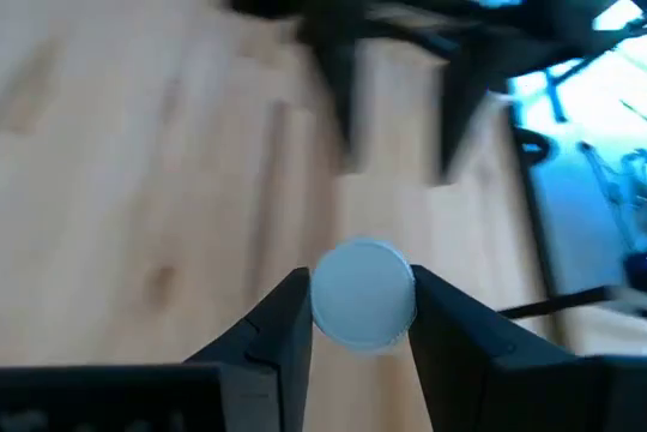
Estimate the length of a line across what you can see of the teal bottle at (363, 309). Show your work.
Real span ≈ 2.7 cm
Opposite edges: (360, 238), (365, 351)
Span in the image = √((365 - 360)² + (351 - 238)²) = 113 px
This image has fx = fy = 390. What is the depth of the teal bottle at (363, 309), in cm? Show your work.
Distance = focal length × real span / span in the image = 390 × 2.7 / 113 = 9.3 cm
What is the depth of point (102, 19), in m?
0.350
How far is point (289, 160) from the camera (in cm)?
39.6
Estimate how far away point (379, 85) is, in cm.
51.9
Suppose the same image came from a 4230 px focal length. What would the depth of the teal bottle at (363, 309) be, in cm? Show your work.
Distance = focal length × real span / span in the image = 4230 × 2.7 / 113 = 101.1 cm
